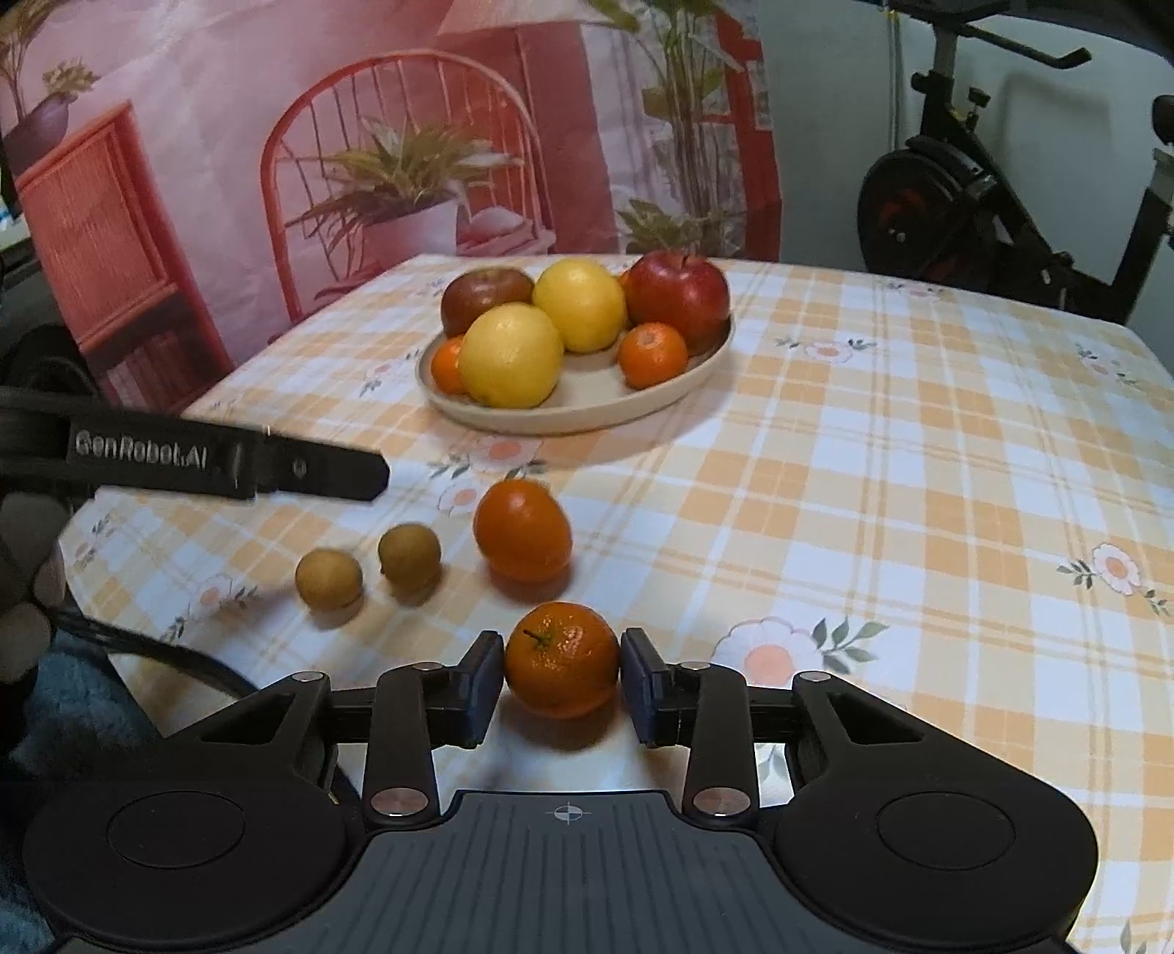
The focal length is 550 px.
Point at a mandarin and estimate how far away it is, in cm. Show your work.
Location: (564, 650)
Opposite edges: (557, 718), (566, 602)
Span in pixels = √((566 − 557)² + (718 − 602)²) = 116 px
Real span ≈ 3.0 cm
Distance = focal length × real span ÷ span in pixels = 550 × 3.0 ÷ 116 = 14.2 cm
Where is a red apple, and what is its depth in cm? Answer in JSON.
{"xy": [679, 289], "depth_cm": 28.1}
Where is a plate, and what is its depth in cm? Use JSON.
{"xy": [585, 385], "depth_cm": 30.9}
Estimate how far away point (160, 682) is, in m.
0.203
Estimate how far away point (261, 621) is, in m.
0.223
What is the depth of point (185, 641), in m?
0.222
